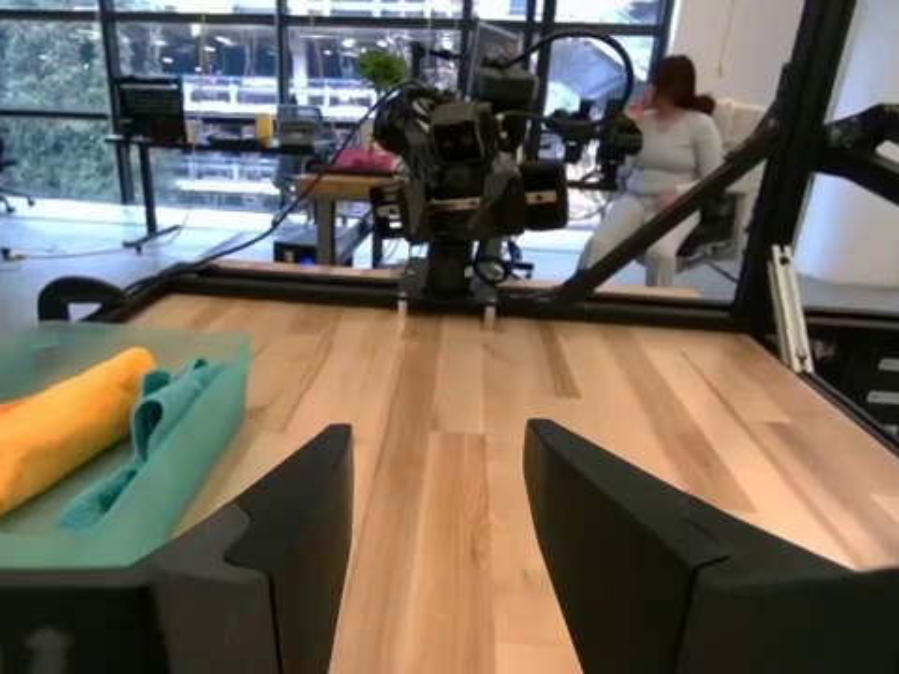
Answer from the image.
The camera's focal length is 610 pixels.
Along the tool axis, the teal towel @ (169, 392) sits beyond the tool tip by 236 millimeters.
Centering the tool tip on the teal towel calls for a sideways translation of 138 millimeters left.
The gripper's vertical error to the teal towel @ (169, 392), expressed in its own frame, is 97 millimeters down.
